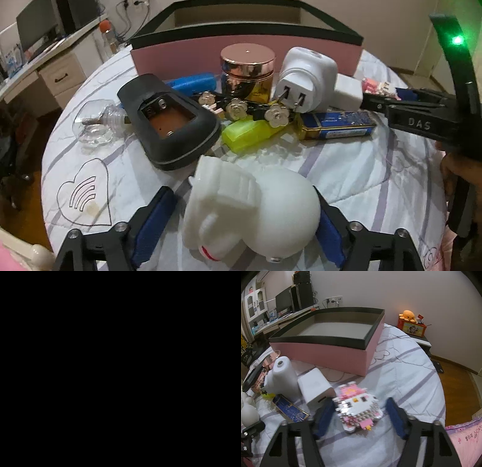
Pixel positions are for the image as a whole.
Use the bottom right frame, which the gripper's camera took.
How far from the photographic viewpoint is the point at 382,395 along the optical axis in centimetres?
11.7

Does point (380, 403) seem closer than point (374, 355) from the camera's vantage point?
Yes

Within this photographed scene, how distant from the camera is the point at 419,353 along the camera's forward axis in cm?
18.4

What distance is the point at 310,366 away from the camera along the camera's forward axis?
158mm

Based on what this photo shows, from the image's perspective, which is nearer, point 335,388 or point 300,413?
point 300,413

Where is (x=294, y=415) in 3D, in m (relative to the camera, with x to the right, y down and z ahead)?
(-0.080, 0.054, 0.084)

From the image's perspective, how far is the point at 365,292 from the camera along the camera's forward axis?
0.89 metres

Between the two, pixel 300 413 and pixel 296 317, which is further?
pixel 296 317

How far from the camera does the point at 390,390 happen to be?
0.12 meters

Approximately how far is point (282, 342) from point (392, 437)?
9.66 inches

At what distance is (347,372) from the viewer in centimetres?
14.4

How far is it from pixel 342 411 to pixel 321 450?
0.171 ft

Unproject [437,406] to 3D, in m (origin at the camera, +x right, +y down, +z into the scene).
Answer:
(0.111, 0.051, 0.099)

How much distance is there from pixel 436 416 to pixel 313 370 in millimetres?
183

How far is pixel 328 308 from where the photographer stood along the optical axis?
3.503 feet

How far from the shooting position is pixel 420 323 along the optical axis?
899 millimetres

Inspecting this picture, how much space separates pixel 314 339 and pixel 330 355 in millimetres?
34
